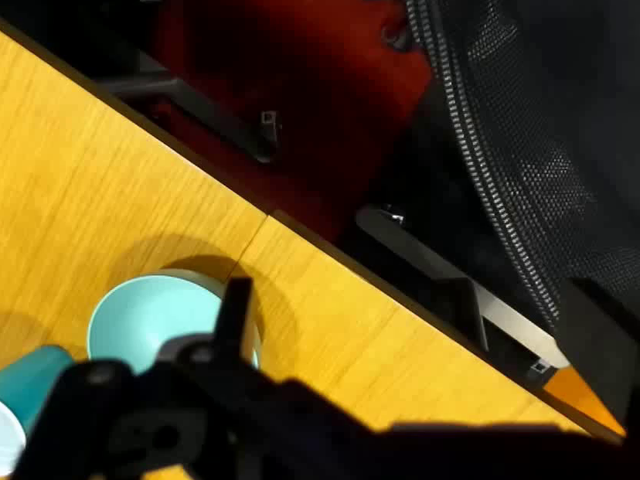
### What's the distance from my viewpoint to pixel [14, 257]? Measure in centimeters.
Approximately 61.5 centimeters.

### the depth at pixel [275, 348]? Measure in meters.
It's 0.600 meters away.

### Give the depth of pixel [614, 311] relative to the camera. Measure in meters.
Close to 0.140 meters.

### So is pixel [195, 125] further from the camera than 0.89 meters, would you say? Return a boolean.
true

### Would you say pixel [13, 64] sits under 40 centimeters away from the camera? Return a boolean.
false

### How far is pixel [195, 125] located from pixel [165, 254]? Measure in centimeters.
About 88.2 centimeters, straight-line.

